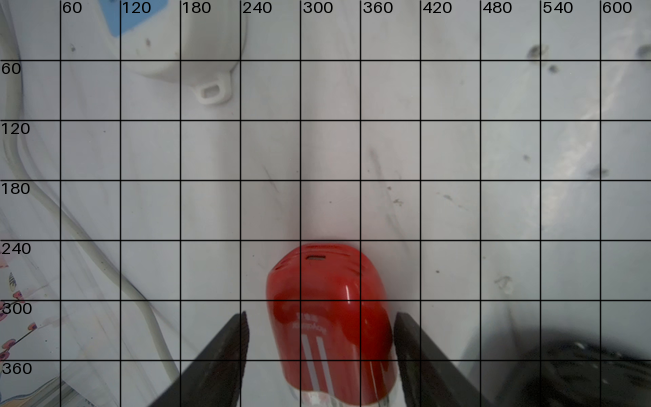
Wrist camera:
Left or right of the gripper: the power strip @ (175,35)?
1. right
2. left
2
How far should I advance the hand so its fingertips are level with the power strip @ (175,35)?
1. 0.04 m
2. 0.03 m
2
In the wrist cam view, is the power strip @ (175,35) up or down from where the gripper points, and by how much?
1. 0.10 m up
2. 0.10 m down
1
